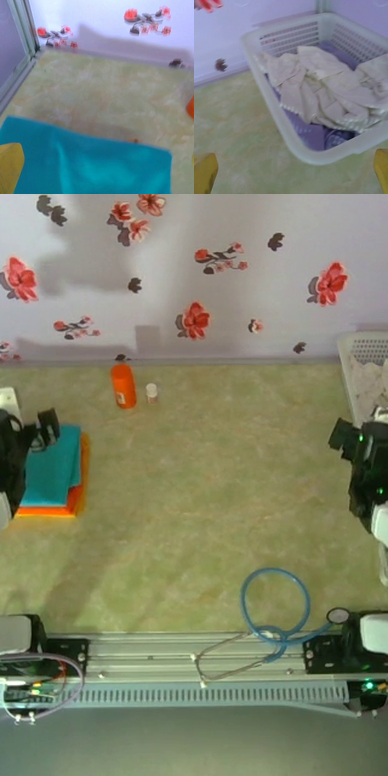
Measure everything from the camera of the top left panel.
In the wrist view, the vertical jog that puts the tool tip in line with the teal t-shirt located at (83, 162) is 0.11m down.
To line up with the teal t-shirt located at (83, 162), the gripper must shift left.
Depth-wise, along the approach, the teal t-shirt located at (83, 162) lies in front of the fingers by 0.07m.
